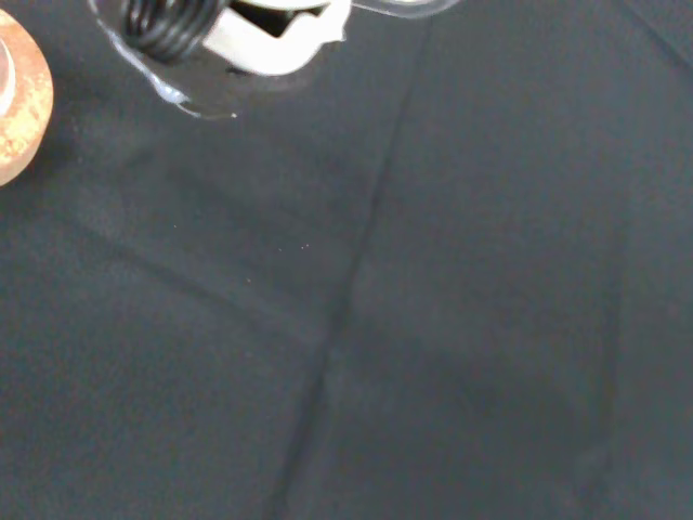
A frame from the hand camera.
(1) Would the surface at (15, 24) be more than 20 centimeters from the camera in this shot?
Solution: Yes.
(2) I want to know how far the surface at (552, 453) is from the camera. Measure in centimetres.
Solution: 41.7 centimeters.
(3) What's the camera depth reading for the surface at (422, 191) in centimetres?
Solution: 40.7 centimeters.
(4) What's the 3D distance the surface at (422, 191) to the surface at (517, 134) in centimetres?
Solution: 10.6 centimeters.
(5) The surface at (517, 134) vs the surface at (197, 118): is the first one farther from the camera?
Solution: Yes.
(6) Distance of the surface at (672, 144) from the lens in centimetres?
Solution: 57.9 centimeters.
